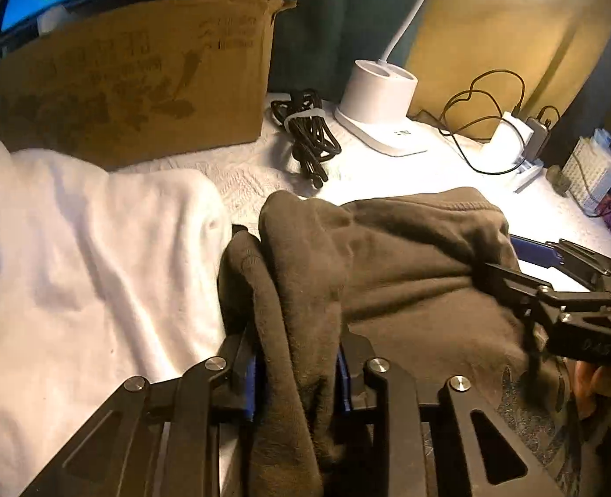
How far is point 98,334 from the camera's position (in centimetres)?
8.5

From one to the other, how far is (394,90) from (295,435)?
0.973 ft

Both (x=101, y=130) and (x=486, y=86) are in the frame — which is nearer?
(x=101, y=130)

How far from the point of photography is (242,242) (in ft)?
0.397

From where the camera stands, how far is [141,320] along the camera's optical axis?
0.090 meters

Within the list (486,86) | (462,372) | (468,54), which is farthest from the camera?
(486,86)

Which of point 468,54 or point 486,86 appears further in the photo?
point 486,86

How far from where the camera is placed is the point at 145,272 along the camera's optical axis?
101 mm

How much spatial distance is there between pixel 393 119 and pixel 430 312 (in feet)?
0.769

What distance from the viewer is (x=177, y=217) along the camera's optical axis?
0.367 ft

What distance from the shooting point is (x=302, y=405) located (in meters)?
0.076

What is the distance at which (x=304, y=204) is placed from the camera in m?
0.126

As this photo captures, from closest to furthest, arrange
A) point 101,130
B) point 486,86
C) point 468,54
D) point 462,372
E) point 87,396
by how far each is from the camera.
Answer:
point 87,396
point 462,372
point 101,130
point 468,54
point 486,86

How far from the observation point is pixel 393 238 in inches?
5.70

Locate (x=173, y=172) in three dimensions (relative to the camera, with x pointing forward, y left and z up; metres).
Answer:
(0.127, 0.070, 0.041)

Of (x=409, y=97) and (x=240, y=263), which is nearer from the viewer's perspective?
(x=240, y=263)

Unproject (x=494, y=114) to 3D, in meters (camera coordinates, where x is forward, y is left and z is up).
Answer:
(0.297, -0.289, 0.199)

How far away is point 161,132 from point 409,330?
0.212 m

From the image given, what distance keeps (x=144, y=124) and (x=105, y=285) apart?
0.427ft

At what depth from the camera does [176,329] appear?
93 mm

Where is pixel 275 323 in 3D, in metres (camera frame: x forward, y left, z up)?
(0.089, 0.010, -0.026)

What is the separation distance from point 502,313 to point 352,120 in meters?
0.232

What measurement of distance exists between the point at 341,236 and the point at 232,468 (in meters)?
0.119
